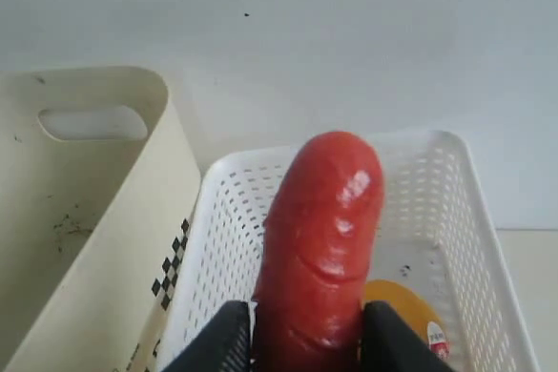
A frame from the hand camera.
left/right + up/down from the tool axis to the red sausage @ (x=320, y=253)
I need it in centimeters.
Answer: Right by 0.2 cm, up by 2.9 cm
How much more forward travel do the fingers need to be level with the white lattice basket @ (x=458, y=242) (centimeters)?
Answer: Around 13.8 cm
Determine if the white lattice basket is positioned left of the end effector.
Answer: No
Find the distance between the red sausage and the camera. I need it in centimeters.
Answer: Around 10.0 cm
